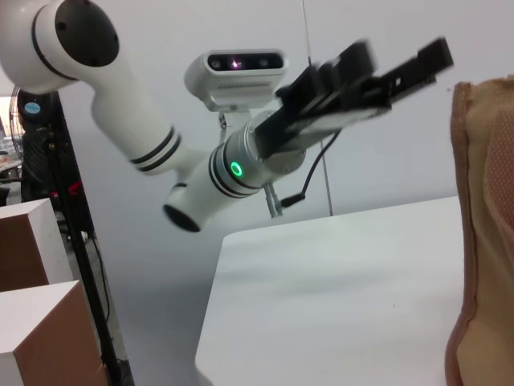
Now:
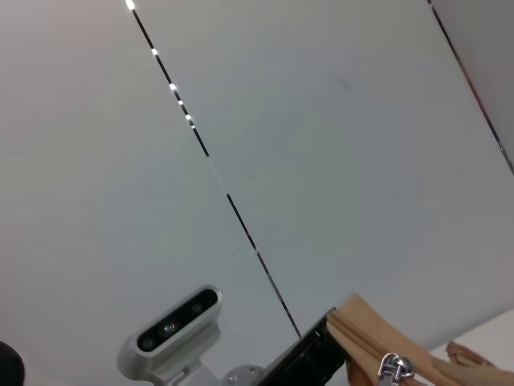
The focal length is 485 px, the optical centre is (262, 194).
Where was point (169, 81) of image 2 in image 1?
out of view
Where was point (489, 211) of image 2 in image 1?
out of view
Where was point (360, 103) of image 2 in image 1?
out of view
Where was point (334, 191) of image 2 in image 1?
[401, 35]
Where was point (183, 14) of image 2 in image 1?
out of view
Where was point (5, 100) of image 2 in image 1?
out of view
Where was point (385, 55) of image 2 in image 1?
out of view
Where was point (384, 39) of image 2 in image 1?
out of view
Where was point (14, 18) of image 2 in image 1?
out of view
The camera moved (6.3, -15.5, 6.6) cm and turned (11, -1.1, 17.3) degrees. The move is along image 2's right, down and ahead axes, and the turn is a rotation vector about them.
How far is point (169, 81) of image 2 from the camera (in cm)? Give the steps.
Match in image 1: out of view, so can't triangulate
Depth: about 72.8 cm
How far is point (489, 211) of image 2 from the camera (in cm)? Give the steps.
Match in image 1: out of view, so can't triangulate
Depth: about 77.3 cm
